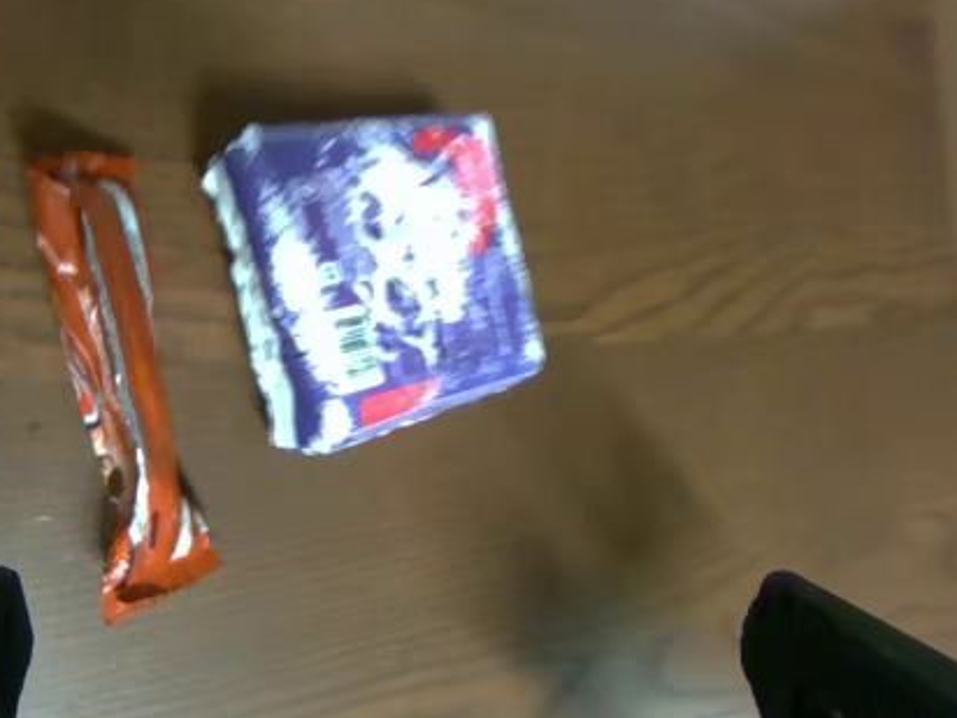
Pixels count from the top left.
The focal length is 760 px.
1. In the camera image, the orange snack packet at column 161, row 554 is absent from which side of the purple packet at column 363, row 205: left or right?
right
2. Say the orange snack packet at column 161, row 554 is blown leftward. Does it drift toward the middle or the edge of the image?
the edge
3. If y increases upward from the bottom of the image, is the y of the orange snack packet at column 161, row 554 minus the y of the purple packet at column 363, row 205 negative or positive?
negative
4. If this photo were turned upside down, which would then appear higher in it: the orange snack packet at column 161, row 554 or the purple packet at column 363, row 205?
the orange snack packet
